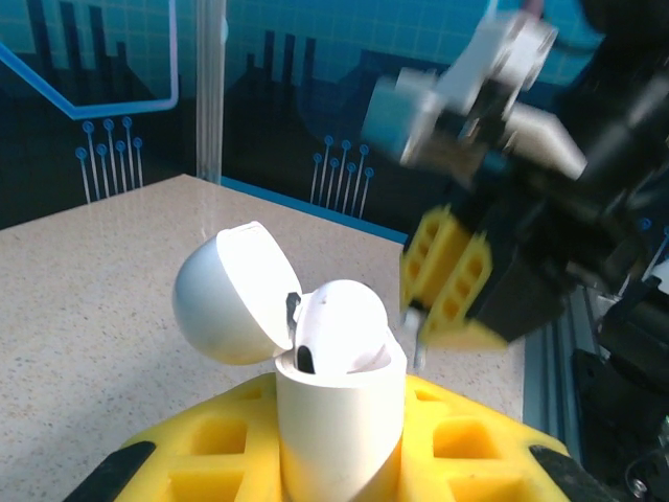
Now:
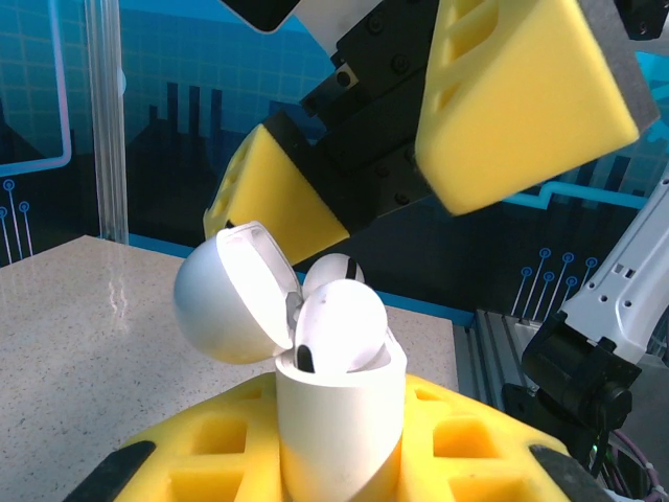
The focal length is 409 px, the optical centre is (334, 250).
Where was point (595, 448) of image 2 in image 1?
[666, 419]
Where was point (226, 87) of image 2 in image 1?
[320, 35]
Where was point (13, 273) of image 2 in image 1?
[126, 200]
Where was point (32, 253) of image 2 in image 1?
[142, 185]
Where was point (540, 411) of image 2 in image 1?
[612, 378]
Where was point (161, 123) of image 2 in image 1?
[257, 71]
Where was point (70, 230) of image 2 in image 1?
[173, 168]
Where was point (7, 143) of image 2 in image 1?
[128, 84]
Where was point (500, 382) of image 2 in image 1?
[571, 347]
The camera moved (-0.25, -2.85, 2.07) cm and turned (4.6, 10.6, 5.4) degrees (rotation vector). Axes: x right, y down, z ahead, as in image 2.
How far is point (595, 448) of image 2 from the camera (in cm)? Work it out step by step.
Match in image 1: (666, 419)
Lens distortion: small
Without the rotation = (666, 419) rotated by (-4.6, -10.6, -5.4) degrees = (577, 409)
Shift in y = 409 - 448 = -39 px
Pixels from centre = 409 - 250 = 159 px
Depth = (focal length · move down - pixels from centre · move ahead) / shift = (409 · (-2.85) - 159 · 2.07) / (-39) = (-1165.65 - 329.13) / (-39) = -1494.78 / (-39) = 38.3 cm
